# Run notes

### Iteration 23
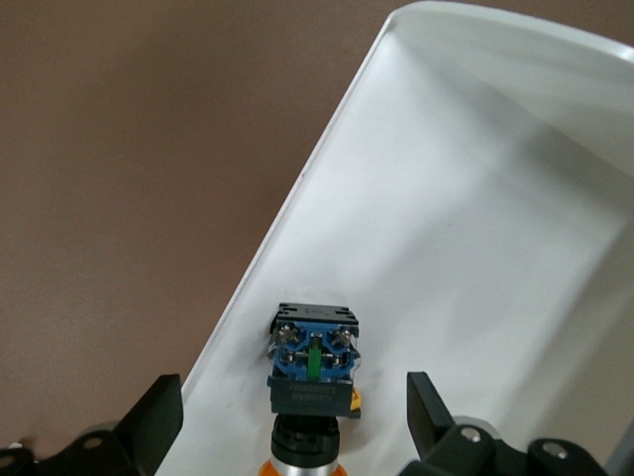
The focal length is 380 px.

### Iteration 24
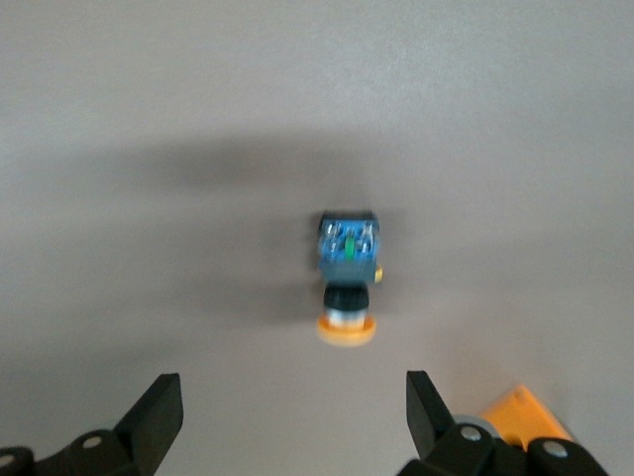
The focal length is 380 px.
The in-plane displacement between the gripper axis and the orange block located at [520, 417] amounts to 6.0 inches to the right and 3.0 inches down.
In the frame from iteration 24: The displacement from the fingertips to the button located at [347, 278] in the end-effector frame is 1.1 inches to the right, 1.1 inches up and 2.7 inches forward.
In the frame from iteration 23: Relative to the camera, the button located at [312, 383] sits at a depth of 6.0 inches.
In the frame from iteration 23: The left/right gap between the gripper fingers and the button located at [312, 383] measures 0.3 inches to the right.
